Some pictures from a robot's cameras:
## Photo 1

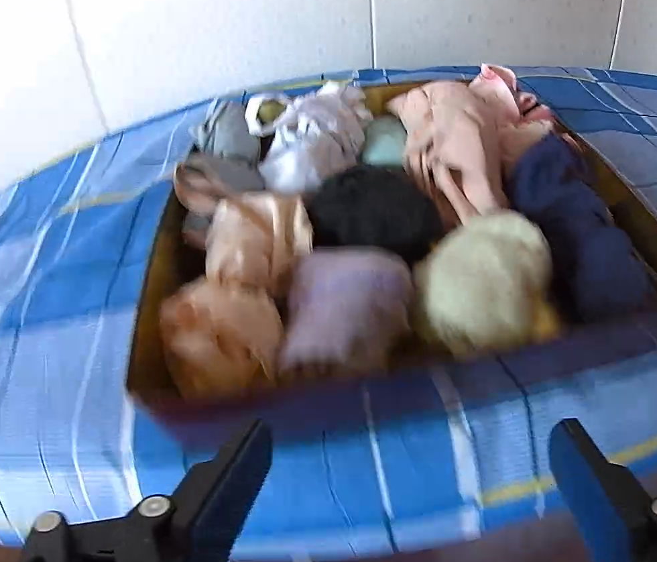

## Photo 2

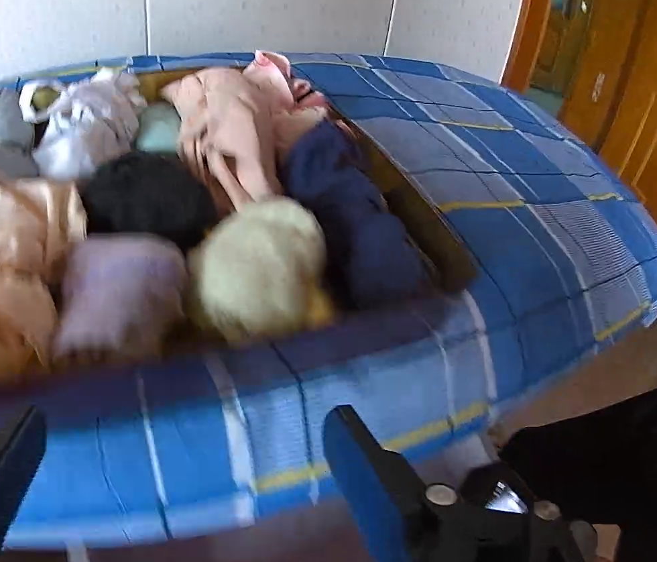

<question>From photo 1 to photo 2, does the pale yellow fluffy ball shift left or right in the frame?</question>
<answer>left</answer>
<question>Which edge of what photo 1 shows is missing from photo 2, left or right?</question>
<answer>left</answer>
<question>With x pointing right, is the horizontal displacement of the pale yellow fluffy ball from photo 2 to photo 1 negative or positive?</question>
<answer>positive</answer>
